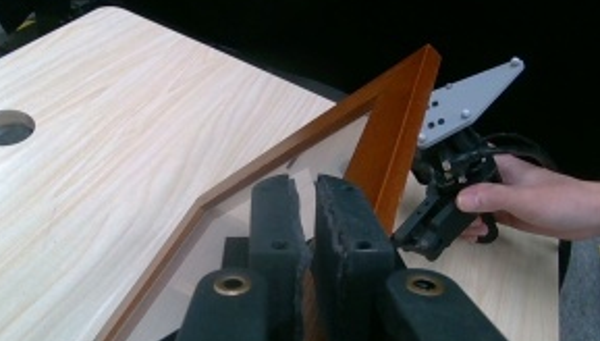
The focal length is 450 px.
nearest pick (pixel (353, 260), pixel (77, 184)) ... pixel (353, 260)
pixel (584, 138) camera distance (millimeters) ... 902
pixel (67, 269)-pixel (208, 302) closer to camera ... pixel (208, 302)
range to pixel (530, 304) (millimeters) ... 416
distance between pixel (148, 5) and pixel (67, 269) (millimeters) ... 1090
